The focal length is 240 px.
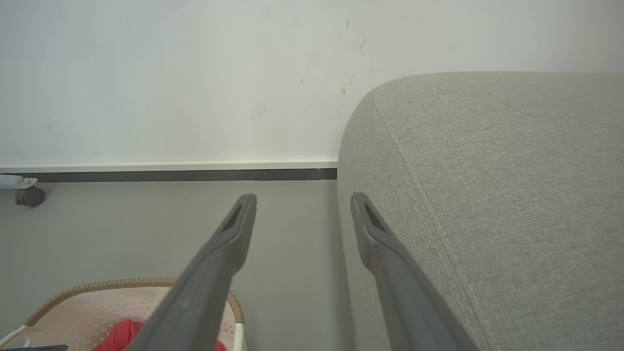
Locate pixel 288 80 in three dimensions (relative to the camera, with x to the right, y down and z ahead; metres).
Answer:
(-0.052, -0.237, 0.489)

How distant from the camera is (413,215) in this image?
0.186 m

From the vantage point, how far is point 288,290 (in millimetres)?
448

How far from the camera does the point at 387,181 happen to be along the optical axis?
0.751ft

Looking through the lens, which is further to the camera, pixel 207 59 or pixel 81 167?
pixel 81 167

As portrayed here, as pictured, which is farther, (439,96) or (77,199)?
(77,199)

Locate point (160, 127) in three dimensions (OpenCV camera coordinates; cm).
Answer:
(-37.7, -15.9, 55.7)

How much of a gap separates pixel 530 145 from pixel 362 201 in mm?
190

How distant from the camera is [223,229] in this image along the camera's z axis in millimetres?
84

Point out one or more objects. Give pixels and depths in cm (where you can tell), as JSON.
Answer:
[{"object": "seat", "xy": [487, 170], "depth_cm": 17.6}, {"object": "basket", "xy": [97, 302], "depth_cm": 31.5}, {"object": "black caster wheel", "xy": [29, 196]}, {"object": "dark baseboard", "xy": [170, 174], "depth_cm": 65.1}]

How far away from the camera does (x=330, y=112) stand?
0.537 meters

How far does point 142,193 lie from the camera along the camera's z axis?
635 mm

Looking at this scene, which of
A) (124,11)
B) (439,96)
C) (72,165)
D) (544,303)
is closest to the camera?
(544,303)

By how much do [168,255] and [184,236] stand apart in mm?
54

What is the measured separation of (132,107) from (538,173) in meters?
0.715

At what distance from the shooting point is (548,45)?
43.7cm

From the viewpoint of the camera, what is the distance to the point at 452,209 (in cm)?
16.6

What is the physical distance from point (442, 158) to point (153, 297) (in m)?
0.411
